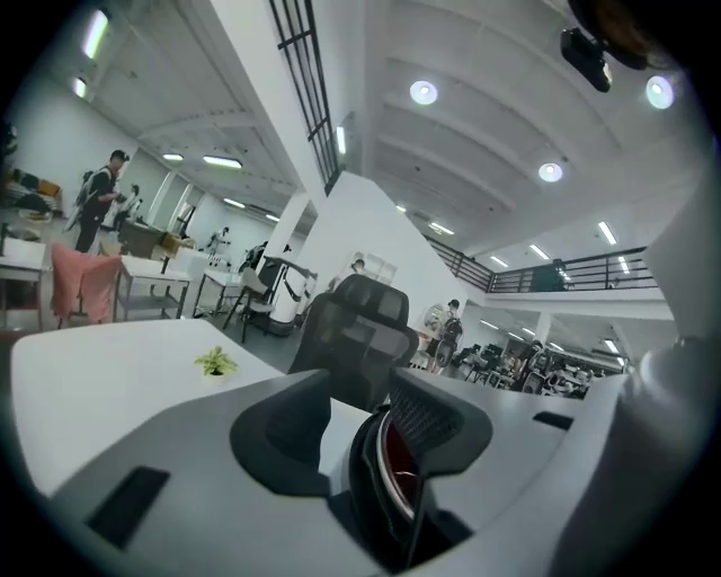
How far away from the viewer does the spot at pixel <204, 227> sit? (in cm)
In this image, the depth of the spot at pixel <204, 227> is roughly 431.8 cm.
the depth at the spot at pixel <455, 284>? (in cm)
The depth of the spot at pixel <455, 284> is 368.7 cm.
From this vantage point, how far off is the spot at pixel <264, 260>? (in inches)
The spot at pixel <264, 260> lies at roughly 96.8 in from the camera.
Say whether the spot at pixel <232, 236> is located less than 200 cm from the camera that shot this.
No.
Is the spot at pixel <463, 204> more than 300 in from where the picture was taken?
No.
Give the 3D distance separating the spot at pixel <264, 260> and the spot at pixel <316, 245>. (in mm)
The spot at pixel <316, 245> lies at a distance from the spot at pixel <264, 260> of about 1465 mm.
